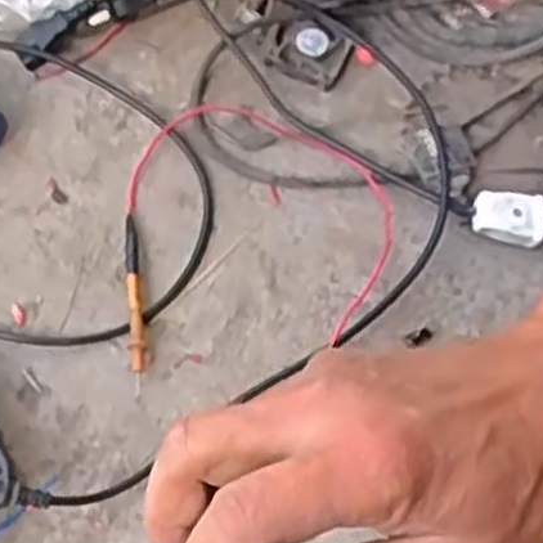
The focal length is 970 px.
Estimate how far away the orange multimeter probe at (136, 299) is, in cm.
60.2
